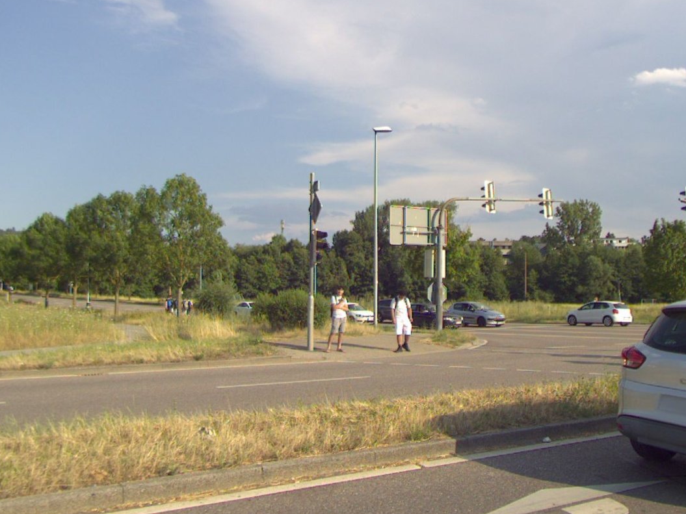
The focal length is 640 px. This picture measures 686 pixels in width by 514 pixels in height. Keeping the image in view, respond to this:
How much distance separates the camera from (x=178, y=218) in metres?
38.8

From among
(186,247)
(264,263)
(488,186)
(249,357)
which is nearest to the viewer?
(249,357)

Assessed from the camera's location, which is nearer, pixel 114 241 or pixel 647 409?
pixel 647 409

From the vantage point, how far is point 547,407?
22.2ft

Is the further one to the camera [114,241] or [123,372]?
[114,241]

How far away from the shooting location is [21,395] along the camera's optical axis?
29.0ft

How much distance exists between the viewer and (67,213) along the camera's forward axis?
5479 cm

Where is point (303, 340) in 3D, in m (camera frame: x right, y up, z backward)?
(-1.04, -2.12, -16.74)

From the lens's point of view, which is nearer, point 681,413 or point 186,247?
point 681,413

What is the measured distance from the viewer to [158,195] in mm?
36647

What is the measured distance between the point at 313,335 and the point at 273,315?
5368 millimetres

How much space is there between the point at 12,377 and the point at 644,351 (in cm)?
1022

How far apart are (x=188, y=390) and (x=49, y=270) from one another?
57757mm

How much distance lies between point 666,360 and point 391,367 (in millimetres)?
8089

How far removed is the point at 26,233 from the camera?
60.7 metres

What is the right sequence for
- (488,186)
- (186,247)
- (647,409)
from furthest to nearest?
(186,247) → (488,186) → (647,409)

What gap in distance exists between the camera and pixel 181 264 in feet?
123

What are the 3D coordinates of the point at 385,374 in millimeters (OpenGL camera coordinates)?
(732, -1977, -11152)

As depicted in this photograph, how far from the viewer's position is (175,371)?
11932 mm

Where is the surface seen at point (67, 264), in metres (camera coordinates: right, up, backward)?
(-23.41, -0.60, -53.98)

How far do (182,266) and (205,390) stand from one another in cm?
2913

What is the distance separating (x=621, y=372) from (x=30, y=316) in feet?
79.9

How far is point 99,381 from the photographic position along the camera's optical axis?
10.3 meters
